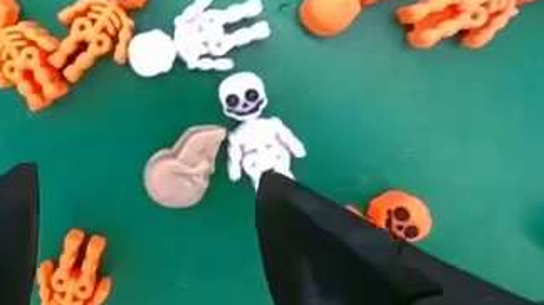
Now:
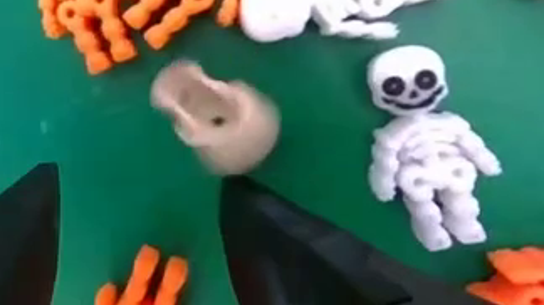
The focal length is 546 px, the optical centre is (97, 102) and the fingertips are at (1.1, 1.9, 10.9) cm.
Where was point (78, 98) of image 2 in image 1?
[17, 120]
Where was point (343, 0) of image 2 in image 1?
[196, 45]
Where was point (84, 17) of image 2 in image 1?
[21, 71]
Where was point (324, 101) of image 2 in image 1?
[191, 114]
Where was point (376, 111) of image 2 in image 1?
[226, 118]
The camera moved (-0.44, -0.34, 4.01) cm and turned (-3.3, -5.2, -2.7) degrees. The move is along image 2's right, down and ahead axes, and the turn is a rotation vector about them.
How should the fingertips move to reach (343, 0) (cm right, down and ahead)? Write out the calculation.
Same point in image 1: (196, 45)
Lens distortion: small
Without the rotation = (196, 45) rotated by (3.3, 5.2, 2.7) degrees = (253, 17)
Shift in x = 253 - 343 = -90 px
Pixels from centre = 253 - 97 = 156 px
Depth = (focal length * move right - pixels from centre * move ahead) / shift = (546 * (-0.44) - 156 * 4.01) / (-90) = (-240.24 - 625.56) / (-90) = -865.8 / (-90) = 9.6 cm
Right of the camera = (x - centre x) * depth / focal length = (343 - 97) * 9.6 / 546 = 4.3 cm
Down from the camera = (y - centre y) * depth / focal length = (0 - 102) * 9.6 / 546 = -1.8 cm
From the fingertips = (right, down, depth) - fingertips = (4.3, -1.8, 9.6) - (1.1, 1.9, 10.9) = (3.2, -3.7, -1.3) cm
Would closing now pinch that exact spot? no
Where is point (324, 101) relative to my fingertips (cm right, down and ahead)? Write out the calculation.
Same point in image 1: (191, 114)
Lens distortion: small
Without the rotation = (191, 114) rotated by (3.3, 5.2, 2.7) degrees = (243, 88)
Shift in x = 243 - 324 = -81 px
Pixels from centre = 243 - 97 = 146 px
Depth = (focal length * move right - pixels from centre * move ahead) / shift = (546 * (-0.44) - 146 * 4.01) / (-81) = (-240.24 - 585.46) / (-81) = -825.7 / (-81) = 10.2 cm
Right of the camera = (x - centre x) * depth / focal length = (324 - 97) * 10.2 / 546 = 4.2 cm
Down from the camera = (y - centre y) * depth / focal length = (101 - 102) * 10.2 / 546 = 0.0 cm
From the fingertips = (right, down, depth) - fingertips = (4.2, 0.0, 10.2) - (1.1, 1.9, 10.9) = (3.1, -1.9, -0.7) cm
Would closing now pinch that exact spot? no
